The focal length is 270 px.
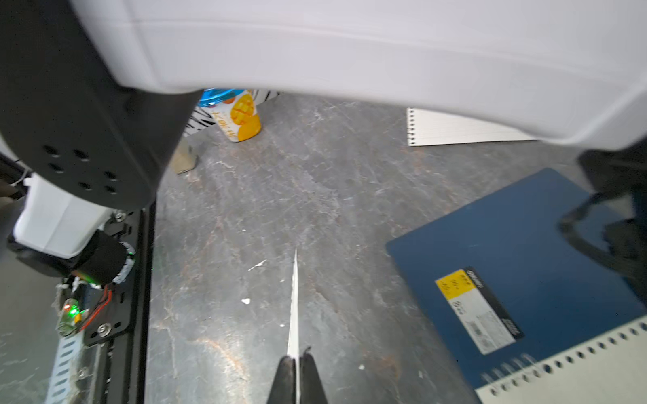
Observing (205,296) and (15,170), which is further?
(15,170)

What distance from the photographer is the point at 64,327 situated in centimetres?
31.7

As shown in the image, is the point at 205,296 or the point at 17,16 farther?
the point at 205,296

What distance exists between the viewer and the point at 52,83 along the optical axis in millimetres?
74

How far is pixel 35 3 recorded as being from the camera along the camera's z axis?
0.194ft

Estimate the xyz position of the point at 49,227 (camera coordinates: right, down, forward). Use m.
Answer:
(-0.237, 0.020, 0.209)

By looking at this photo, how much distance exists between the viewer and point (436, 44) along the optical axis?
0.250ft

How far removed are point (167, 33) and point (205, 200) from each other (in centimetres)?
38.6

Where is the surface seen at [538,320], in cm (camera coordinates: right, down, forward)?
(19.3, 10.1, 26.4)

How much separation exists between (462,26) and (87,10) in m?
0.10

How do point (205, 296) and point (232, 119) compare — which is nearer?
point (205, 296)

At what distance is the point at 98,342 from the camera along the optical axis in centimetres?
31.7

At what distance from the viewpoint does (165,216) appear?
0.42 meters

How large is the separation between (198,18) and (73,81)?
42 mm

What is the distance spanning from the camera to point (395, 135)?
0.42m

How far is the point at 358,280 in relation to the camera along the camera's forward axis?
313mm

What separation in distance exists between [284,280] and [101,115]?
0.893 ft

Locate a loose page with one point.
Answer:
(294, 304)
